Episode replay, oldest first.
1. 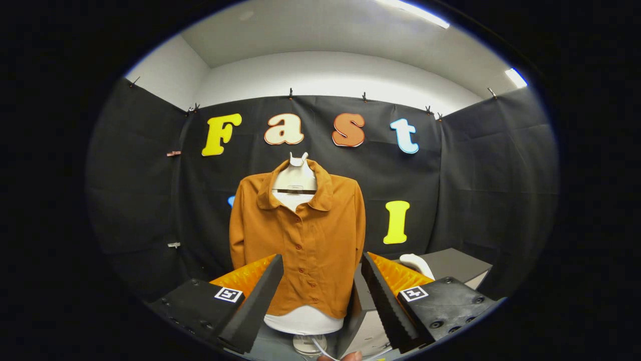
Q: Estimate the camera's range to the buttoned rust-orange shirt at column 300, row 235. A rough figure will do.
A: Roughly 46 centimetres.
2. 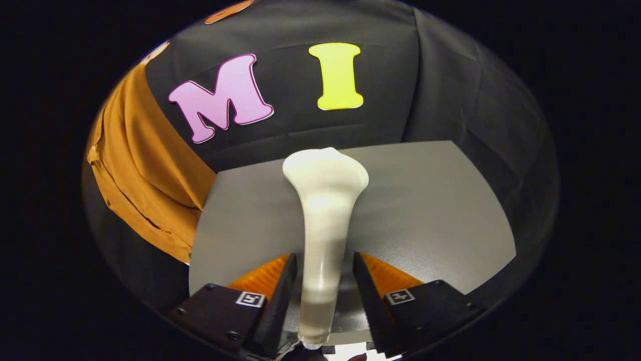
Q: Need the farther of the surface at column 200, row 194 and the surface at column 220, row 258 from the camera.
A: The surface at column 200, row 194.
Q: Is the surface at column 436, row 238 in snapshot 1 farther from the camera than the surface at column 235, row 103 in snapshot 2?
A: Yes.
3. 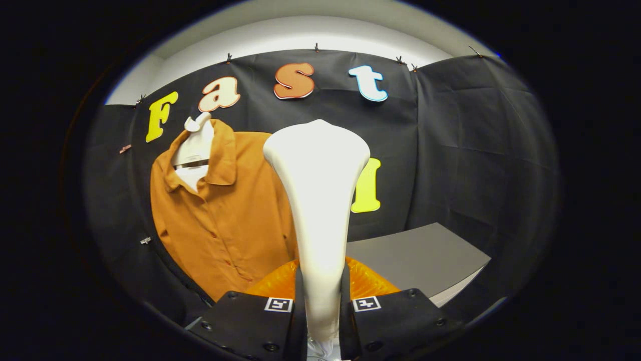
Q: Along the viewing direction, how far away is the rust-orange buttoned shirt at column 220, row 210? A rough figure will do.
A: Roughly 30 centimetres.
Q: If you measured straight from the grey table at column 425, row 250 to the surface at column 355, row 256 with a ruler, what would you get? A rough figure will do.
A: Roughly 21 centimetres.
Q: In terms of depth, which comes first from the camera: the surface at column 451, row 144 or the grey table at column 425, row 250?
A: The grey table at column 425, row 250.
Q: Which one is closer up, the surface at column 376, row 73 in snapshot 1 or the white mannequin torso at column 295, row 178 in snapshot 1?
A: The white mannequin torso at column 295, row 178 in snapshot 1.
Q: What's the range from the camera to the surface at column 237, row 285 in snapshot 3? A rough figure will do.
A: Roughly 33 centimetres.
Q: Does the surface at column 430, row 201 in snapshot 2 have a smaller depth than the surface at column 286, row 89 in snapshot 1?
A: Yes.
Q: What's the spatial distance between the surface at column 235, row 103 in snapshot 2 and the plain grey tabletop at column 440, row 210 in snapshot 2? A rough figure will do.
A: Roughly 65 centimetres.
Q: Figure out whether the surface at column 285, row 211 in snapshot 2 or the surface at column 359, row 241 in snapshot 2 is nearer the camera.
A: The surface at column 359, row 241 in snapshot 2.
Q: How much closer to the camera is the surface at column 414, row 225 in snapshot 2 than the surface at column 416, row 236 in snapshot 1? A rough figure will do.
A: 75 centimetres.
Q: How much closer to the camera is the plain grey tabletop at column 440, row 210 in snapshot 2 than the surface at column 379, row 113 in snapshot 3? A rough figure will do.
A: 54 centimetres.
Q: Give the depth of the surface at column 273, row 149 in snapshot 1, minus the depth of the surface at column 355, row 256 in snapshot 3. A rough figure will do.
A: 46 centimetres.
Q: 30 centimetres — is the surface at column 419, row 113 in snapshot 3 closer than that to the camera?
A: No.
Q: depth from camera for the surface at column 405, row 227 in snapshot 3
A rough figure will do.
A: Roughly 97 centimetres.
